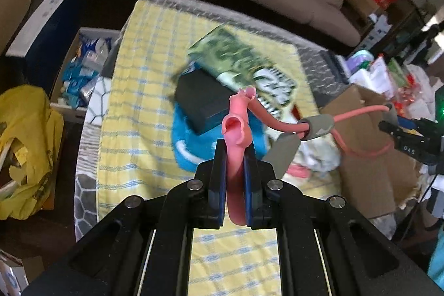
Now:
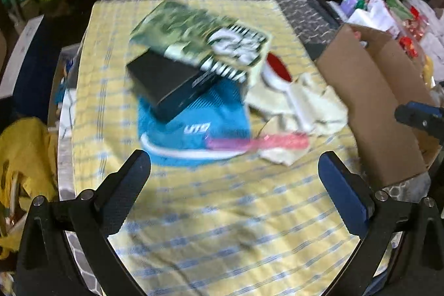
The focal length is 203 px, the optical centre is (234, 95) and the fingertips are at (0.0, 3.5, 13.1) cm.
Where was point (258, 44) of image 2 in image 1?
[289, 89]
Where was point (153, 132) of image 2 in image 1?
[190, 141]
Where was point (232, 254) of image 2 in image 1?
[247, 252]
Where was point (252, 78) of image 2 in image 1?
[284, 116]
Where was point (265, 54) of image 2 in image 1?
[295, 99]
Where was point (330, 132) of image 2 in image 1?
[324, 169]
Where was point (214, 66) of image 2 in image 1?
[258, 100]
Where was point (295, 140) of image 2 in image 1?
[299, 171]
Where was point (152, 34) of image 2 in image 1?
[208, 56]
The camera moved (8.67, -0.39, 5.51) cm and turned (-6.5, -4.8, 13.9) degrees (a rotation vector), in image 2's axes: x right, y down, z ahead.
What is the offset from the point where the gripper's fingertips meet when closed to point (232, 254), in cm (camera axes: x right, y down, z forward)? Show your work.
Same point in image 1: (247, 252)
Lens distortion: too large to triangulate
Depth by eye ~ 17.7 cm
Right of the camera ~ -0.1 cm
Down from the camera ~ 18.1 cm
Offset = (right, down, depth) - fingertips = (-0.1, 18.1, 17.7) - (0.0, 3.5, 13.1) = (-0.1, 14.6, 4.6) cm
If I closed now, would that point be between the fingertips? no
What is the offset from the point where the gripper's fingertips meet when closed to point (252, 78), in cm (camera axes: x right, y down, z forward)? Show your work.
Same point in image 1: (284, 116)
Lens distortion: small
With the camera's turn undone = (284, 116) rotated by (6.5, 4.8, -13.9) degrees = (303, 78)
Shift in x = 303 - 252 = 51 px
Pixels from centre = 303 - 234 = 69 px
Depth = (focal length * move right - pixels from centre * move ahead) / shift = (203 * 8.67 - 69 * 5.51) / 51 = (1760.01 - 380.19) / 51 = 1379.82 / 51 = 27.1 cm
Right of the camera = (x - centre x) * depth / focal length = (252 - 234) * 27.1 / 203 = 2.4 cm
Down from the camera = (y - centre y) * depth / focal length = (78 - 95) * 27.1 / 203 = -2.3 cm
Offset = (right, down, depth) - fingertips = (2.4, -2.3, 27.1) - (0.0, 3.5, 13.1) = (2.4, -5.8, 14.0) cm
If I closed now, would that point be between the fingertips? no
